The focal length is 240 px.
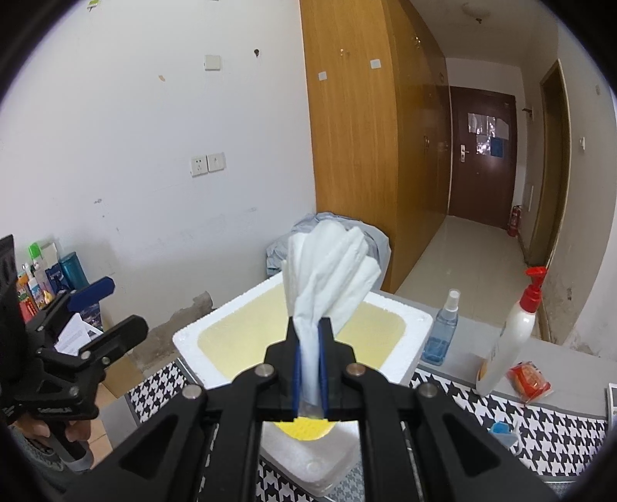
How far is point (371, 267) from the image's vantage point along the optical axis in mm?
143

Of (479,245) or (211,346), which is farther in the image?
(479,245)

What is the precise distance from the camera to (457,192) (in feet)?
9.658

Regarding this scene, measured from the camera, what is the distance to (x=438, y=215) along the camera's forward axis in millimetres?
2513

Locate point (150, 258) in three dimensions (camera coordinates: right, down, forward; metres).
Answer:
(-0.684, -0.017, 0.859)

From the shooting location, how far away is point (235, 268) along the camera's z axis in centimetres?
124.2

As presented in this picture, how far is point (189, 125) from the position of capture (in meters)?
0.812

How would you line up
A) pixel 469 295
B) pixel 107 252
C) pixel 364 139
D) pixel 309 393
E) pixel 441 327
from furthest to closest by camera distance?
pixel 469 295
pixel 364 139
pixel 107 252
pixel 441 327
pixel 309 393

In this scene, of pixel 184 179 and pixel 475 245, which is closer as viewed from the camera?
pixel 184 179

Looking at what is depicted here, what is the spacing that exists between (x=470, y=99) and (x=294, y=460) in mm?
3925

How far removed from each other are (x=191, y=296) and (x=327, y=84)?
4.726 feet

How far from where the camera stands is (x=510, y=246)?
7.076ft

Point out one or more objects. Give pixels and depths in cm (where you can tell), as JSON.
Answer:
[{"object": "white foam box", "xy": [415, 328], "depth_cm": 18.2}, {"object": "spray bottle", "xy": [442, 332], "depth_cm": 28.8}, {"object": "red packet", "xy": [529, 380]}, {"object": "white pump bottle", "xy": [509, 336]}]

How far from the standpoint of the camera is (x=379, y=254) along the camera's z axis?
1299 mm

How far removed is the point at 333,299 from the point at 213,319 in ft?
0.481

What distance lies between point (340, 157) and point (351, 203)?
0.991ft

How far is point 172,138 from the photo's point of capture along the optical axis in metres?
0.776

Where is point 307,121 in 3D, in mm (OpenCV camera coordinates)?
(-11, -911, 1325)
